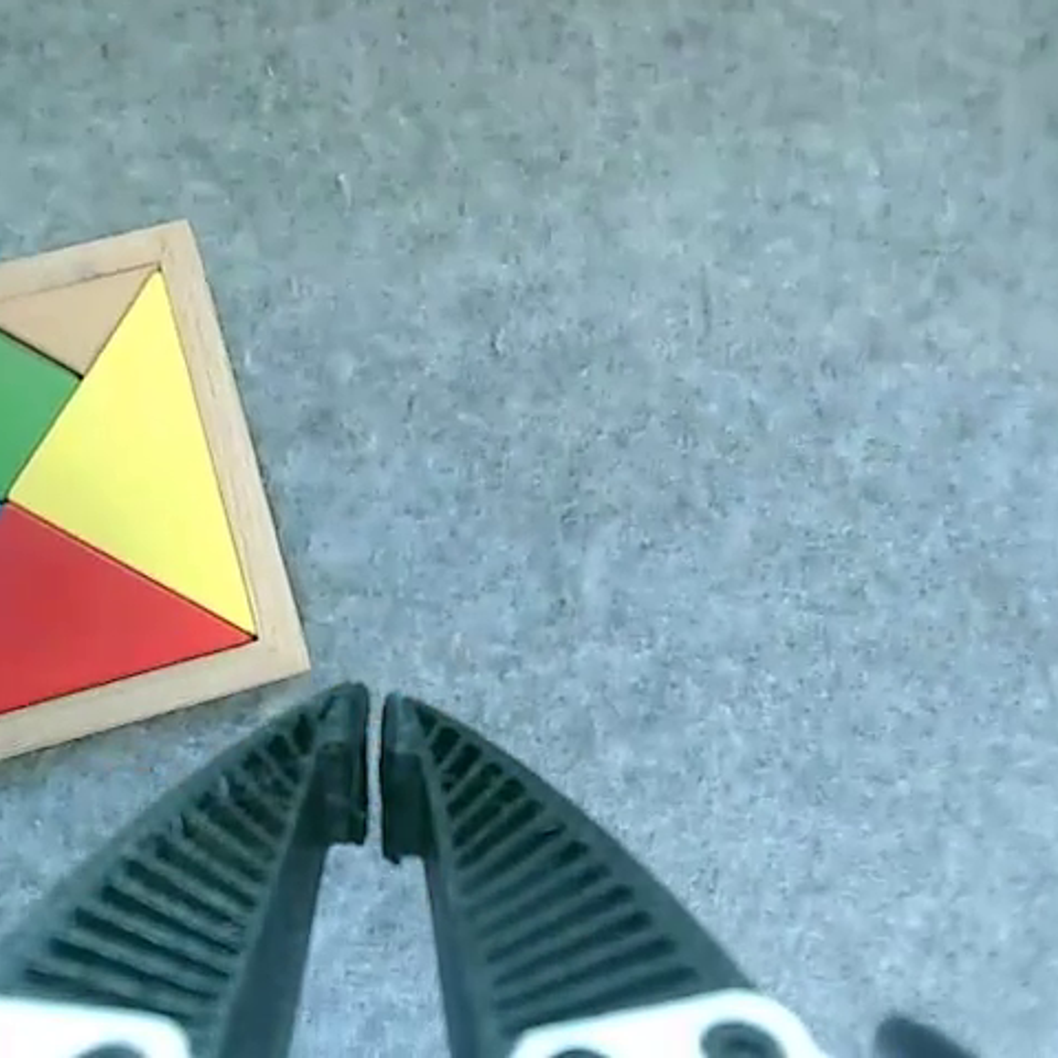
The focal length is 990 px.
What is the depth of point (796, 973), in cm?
23.5
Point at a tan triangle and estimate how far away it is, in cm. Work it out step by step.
Pixel: (76, 316)
Edges: (62, 288), (80, 372)
Size in pixels = sqrt((80 - 62)^2 + (372 - 288)^2) = 86 px
Physical size: about 2.3 cm
Depth = focal length * physical size / size in pixels = 990 * 2.3 / 86 = 26.5 cm
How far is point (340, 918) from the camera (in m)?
0.23
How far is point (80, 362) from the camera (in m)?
0.25
